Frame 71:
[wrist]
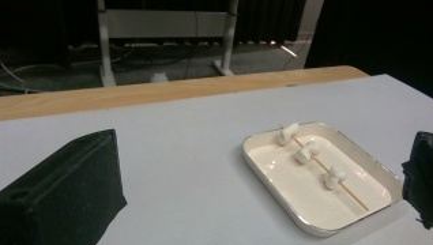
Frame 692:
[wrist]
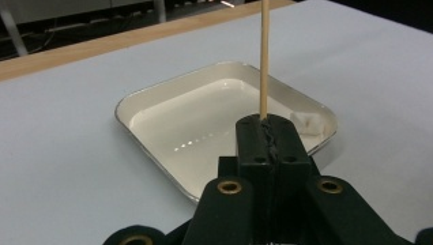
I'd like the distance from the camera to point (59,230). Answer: 188 mm
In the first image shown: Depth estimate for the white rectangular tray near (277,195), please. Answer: 290 mm
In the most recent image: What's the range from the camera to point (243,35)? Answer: 428 mm
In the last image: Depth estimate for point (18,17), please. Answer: 1455 mm
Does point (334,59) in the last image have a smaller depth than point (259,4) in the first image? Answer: yes
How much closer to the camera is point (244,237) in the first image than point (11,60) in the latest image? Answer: 141 mm
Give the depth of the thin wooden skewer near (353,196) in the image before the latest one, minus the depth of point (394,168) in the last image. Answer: 84 mm
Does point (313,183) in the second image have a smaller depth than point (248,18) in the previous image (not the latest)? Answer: yes
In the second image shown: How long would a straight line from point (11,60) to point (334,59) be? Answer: 420 mm
